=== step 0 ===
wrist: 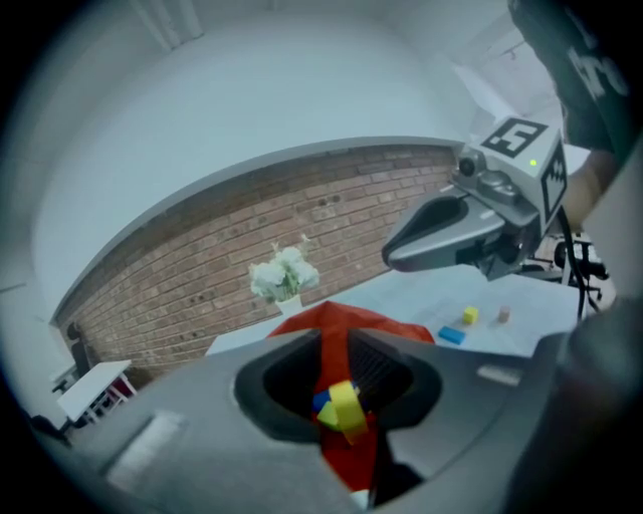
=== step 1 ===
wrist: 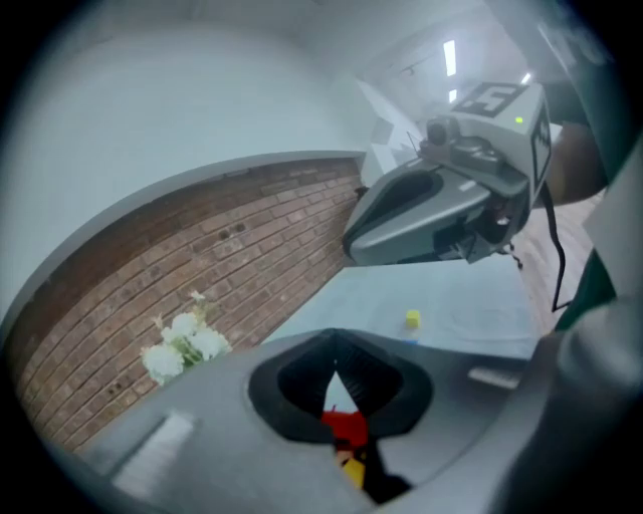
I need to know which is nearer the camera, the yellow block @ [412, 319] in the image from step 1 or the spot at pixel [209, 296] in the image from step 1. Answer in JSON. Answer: {"value": "yellow block @ [412, 319] in the image from step 1"}
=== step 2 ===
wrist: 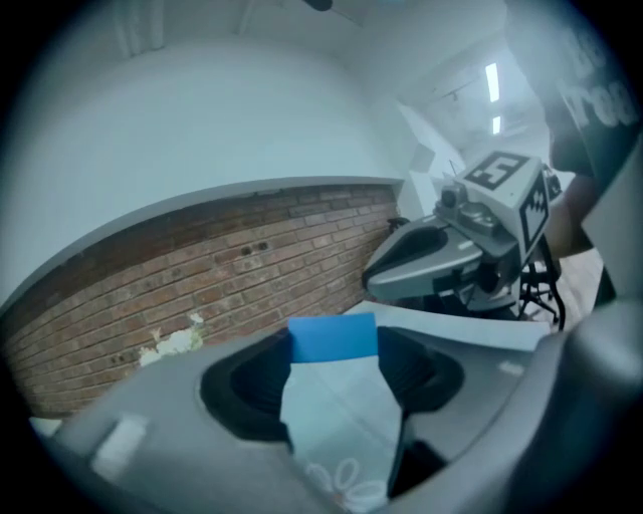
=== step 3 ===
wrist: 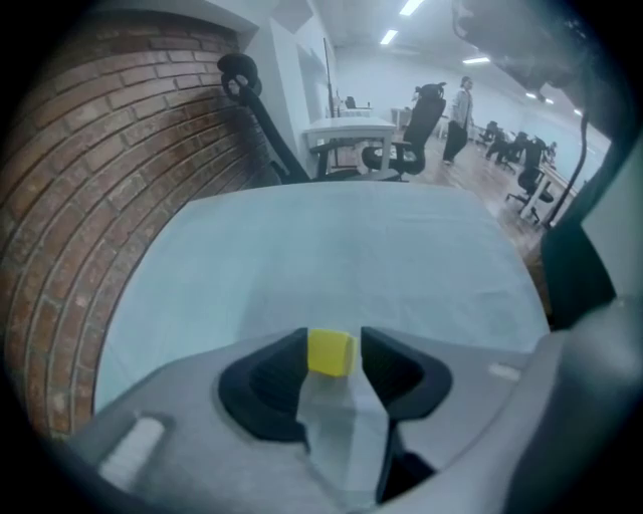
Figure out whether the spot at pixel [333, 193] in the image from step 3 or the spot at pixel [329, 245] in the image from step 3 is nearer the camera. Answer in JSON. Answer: {"value": "spot at pixel [329, 245] in the image from step 3"}
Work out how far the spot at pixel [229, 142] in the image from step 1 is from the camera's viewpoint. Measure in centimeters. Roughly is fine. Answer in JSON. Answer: {"value_cm": 43}
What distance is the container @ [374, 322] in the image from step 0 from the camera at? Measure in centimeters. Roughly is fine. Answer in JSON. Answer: {"value_cm": 16}
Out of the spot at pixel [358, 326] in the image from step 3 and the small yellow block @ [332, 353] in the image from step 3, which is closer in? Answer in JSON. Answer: {"value": "small yellow block @ [332, 353] in the image from step 3"}
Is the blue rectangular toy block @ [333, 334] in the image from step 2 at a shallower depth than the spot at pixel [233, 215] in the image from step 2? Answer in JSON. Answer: {"value": true}
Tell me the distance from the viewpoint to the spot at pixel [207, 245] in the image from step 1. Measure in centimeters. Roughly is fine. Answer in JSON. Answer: {"value_cm": 49}
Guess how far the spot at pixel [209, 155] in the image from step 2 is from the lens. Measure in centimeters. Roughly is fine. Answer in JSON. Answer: {"value_cm": 41}
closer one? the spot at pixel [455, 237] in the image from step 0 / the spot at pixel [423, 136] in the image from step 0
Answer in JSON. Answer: {"value": "spot at pixel [455, 237] in the image from step 0"}
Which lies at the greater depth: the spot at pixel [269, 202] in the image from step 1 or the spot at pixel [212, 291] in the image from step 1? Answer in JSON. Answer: {"value": "spot at pixel [269, 202] in the image from step 1"}
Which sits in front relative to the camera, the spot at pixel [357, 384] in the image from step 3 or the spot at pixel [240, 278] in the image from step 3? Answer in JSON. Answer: {"value": "spot at pixel [357, 384] in the image from step 3"}
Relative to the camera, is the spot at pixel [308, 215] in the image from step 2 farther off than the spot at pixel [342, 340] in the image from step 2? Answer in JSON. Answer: {"value": true}
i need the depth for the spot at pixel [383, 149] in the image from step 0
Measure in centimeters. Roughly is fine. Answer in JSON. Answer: {"value_cm": 74}
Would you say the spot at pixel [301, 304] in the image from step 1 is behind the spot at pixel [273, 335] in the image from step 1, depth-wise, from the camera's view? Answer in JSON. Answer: {"value": true}
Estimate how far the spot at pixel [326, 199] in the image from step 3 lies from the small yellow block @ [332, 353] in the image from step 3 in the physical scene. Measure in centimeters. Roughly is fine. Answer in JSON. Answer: {"value_cm": 25}
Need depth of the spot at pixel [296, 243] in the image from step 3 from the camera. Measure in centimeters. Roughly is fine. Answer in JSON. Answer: {"value_cm": 21}
